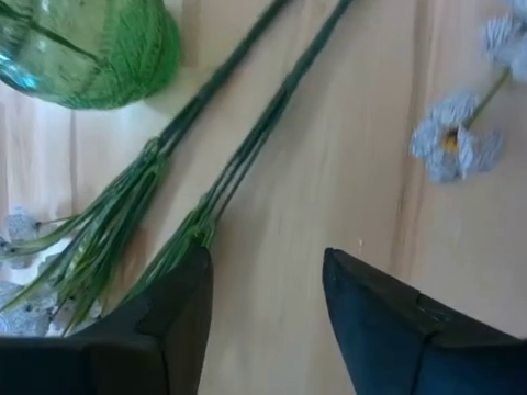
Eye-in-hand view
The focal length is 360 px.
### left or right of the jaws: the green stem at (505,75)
Right.

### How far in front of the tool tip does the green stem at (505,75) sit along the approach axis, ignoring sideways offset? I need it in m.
Approximately 0.039 metres.

